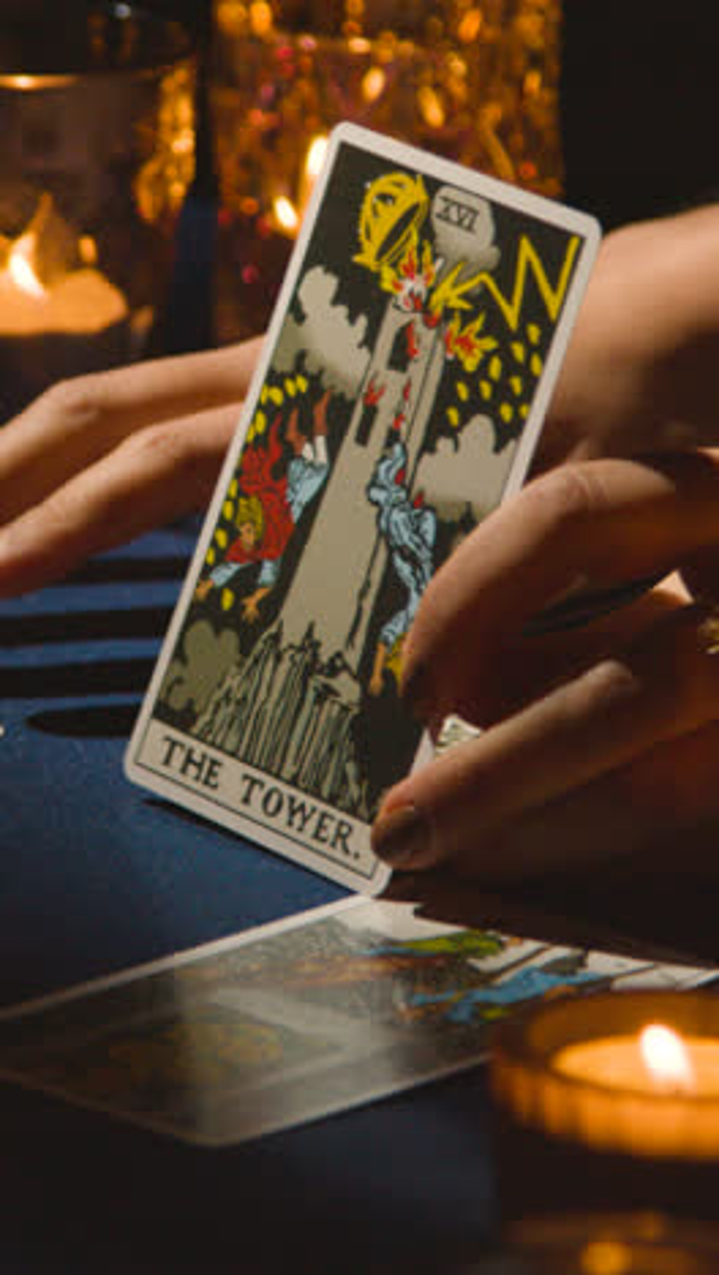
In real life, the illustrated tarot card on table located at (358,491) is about 0.118 meters long.
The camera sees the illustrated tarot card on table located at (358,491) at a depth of 0.491 meters.
